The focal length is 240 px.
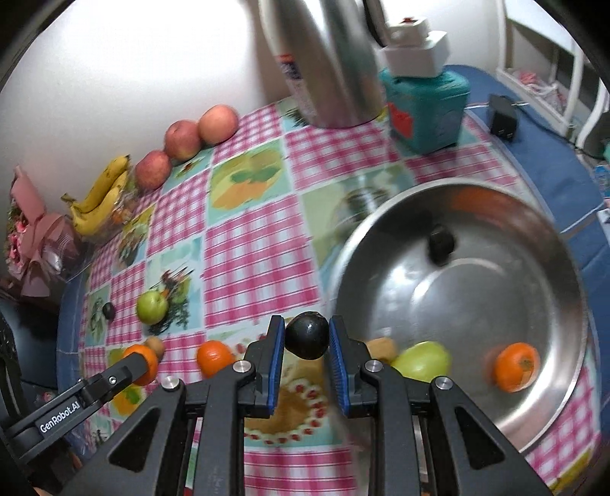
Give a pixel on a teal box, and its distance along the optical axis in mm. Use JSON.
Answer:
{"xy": [427, 111], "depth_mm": 161}

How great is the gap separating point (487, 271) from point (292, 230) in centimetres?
18.6

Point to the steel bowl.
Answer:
(565, 365)

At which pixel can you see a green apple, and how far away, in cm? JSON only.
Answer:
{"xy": [421, 361], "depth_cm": 12.2}

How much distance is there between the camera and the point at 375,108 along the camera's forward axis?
0.820 ft

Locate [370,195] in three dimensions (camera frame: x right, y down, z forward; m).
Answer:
(0.065, -0.065, 0.215)

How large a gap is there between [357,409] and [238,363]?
4.5 cm

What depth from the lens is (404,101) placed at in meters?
0.169

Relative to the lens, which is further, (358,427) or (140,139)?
(140,139)

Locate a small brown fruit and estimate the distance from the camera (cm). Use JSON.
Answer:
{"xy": [383, 346], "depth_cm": 14.5}

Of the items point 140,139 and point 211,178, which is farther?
point 140,139

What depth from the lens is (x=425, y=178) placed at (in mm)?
203

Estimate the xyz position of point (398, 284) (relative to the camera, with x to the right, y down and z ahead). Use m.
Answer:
(0.075, 0.017, 0.175)

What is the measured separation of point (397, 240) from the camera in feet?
0.585

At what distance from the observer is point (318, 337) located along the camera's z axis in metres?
0.114

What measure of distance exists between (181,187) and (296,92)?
230 millimetres

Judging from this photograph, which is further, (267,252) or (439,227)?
(267,252)

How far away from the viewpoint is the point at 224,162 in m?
0.315

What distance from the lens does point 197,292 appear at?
0.780ft

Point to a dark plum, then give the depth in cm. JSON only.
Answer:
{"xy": [308, 340], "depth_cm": 11.3}

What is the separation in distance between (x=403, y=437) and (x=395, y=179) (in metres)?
0.223

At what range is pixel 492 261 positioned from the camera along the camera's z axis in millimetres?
153
